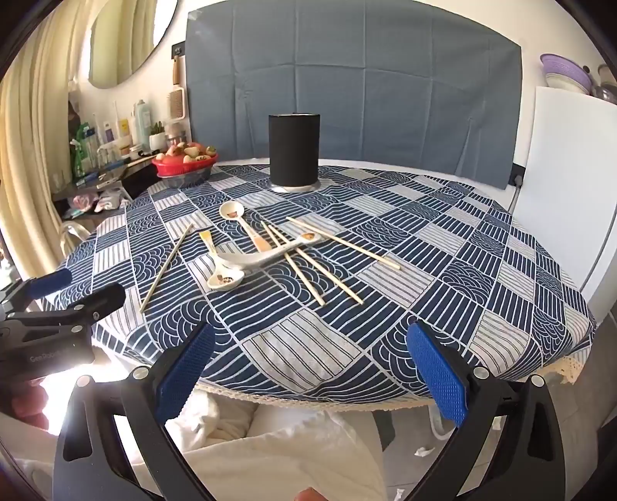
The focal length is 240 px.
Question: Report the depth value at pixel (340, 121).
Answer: 630 millimeters

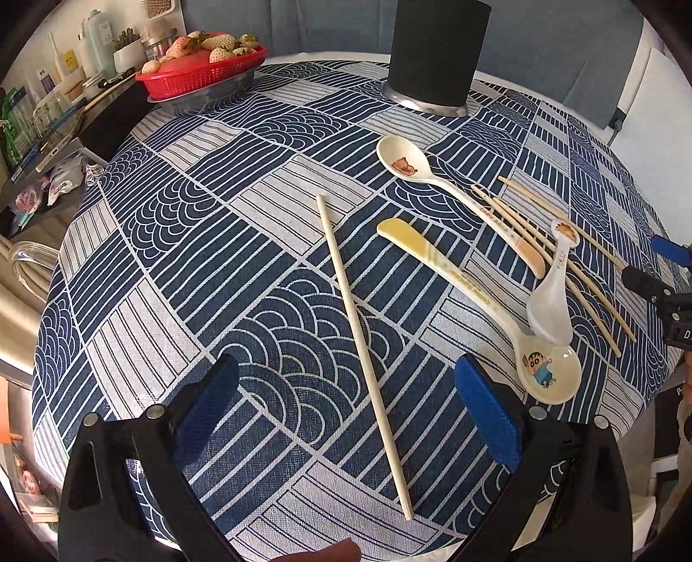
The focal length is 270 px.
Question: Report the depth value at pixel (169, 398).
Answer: 107 millimeters

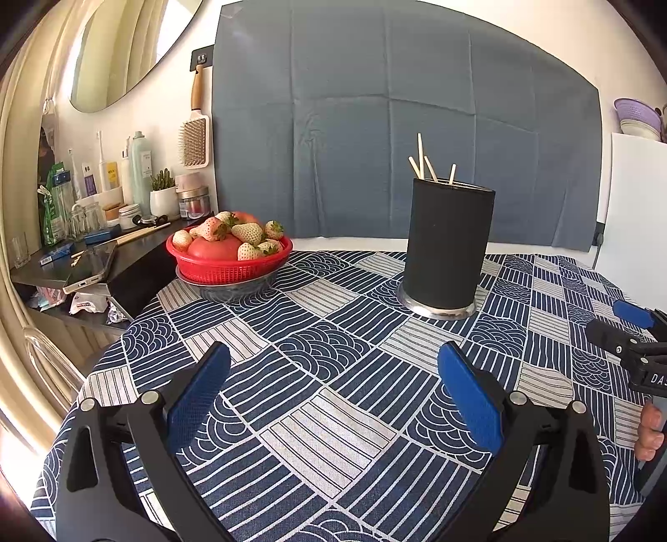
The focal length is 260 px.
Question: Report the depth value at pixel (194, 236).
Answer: 295 millimeters

